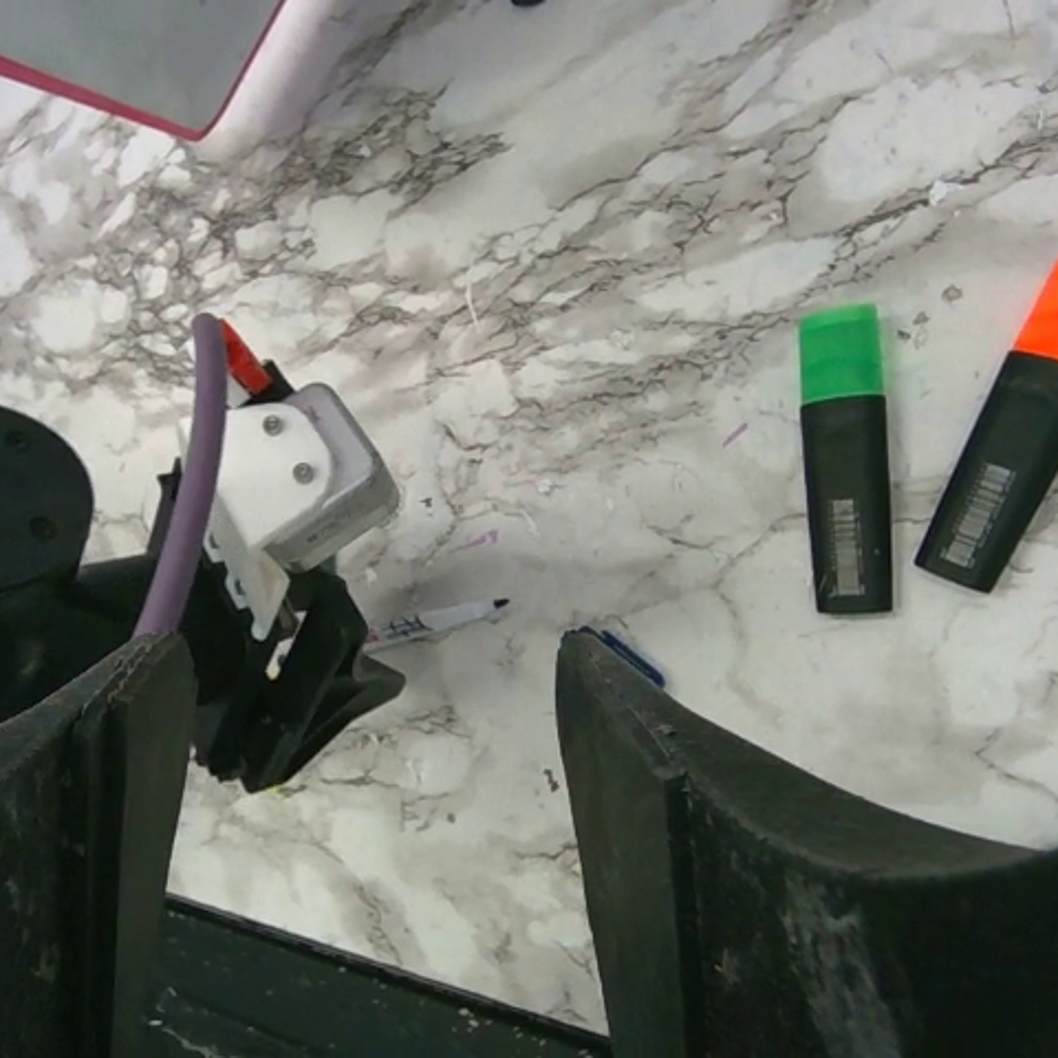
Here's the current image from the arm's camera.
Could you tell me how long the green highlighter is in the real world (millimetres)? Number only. 105
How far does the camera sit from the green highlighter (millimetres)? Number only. 324
